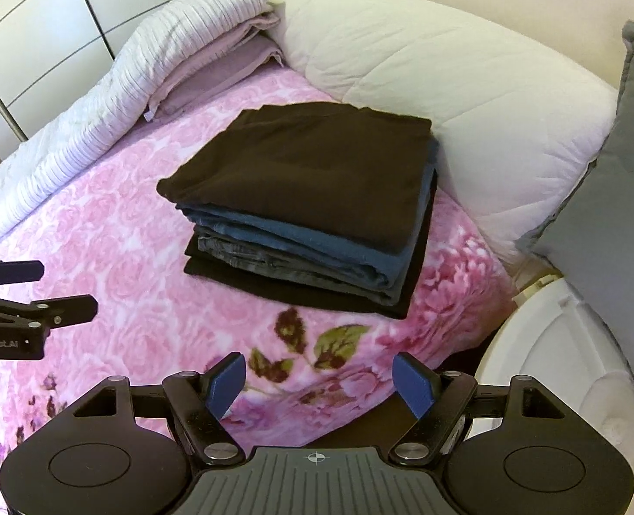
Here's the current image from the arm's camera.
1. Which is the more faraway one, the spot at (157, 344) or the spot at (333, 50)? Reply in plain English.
The spot at (333, 50), it's more distant.
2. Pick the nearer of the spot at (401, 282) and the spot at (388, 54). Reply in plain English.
The spot at (401, 282) is the nearer one.
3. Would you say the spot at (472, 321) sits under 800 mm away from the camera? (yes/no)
yes
